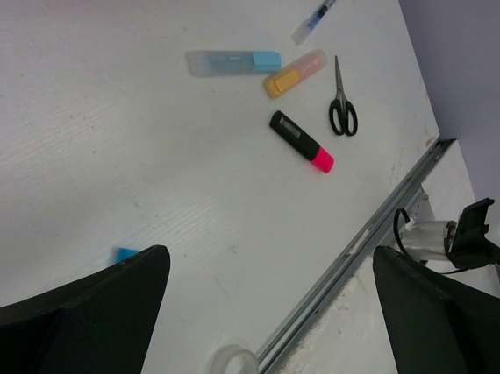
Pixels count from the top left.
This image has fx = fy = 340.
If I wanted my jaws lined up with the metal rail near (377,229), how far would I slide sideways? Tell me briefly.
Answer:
Should be 15.7 centimetres to the right.
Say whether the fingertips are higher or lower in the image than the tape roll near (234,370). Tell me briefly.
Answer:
The fingertips are higher in the image.
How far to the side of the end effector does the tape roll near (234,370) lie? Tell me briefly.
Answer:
For the tape roll near (234,370): 4.5 centimetres to the left.
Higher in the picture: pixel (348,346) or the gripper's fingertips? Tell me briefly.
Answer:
The gripper's fingertips are higher in the picture.
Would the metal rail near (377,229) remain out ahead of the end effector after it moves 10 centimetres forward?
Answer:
yes
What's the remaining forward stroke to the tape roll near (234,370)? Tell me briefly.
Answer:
About 1.8 centimetres.
